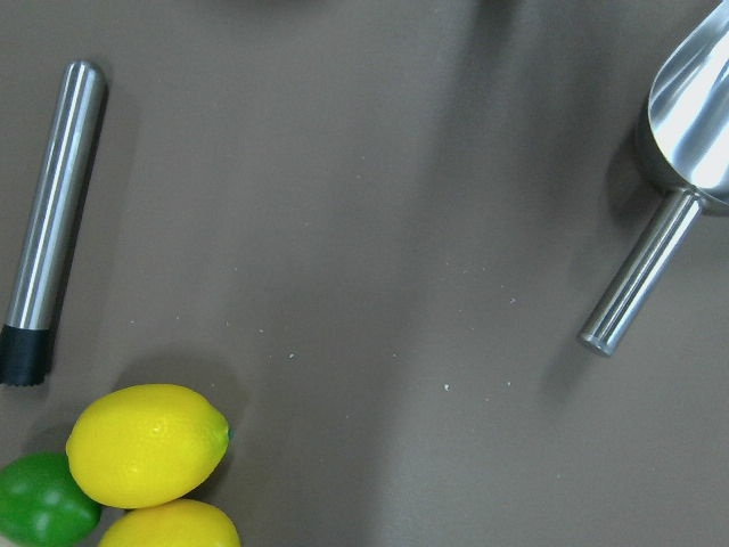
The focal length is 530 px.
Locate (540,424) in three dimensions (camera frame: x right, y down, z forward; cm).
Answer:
(10.4, 9.1, 31.3)

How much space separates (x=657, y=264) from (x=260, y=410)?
0.240 meters

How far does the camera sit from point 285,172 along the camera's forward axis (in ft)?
1.094

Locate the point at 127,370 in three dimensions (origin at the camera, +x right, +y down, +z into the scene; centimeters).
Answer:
(-15.4, 6.4, 34.0)

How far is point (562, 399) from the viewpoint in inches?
12.30

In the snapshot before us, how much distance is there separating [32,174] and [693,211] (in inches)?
15.68

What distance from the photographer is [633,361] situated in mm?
309

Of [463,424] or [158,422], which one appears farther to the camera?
[463,424]

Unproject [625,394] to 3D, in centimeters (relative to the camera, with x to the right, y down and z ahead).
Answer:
(15.3, 7.2, 30.9)

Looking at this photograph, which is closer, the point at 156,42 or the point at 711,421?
the point at 711,421

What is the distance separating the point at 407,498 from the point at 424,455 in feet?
0.093

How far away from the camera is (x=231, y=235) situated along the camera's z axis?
1.101 ft

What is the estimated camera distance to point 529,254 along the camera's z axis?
31.7cm

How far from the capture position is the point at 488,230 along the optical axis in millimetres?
319

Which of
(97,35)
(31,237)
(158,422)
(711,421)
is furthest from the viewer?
(97,35)

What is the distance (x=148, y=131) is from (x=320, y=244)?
5.36 inches

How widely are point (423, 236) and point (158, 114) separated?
0.189 m

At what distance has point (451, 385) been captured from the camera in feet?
1.047

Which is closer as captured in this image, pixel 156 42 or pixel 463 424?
pixel 463 424

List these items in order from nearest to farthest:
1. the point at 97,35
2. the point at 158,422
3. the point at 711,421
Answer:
the point at 158,422 < the point at 711,421 < the point at 97,35

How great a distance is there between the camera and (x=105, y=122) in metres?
0.347

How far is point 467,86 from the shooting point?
0.323 meters

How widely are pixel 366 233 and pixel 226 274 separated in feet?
0.305
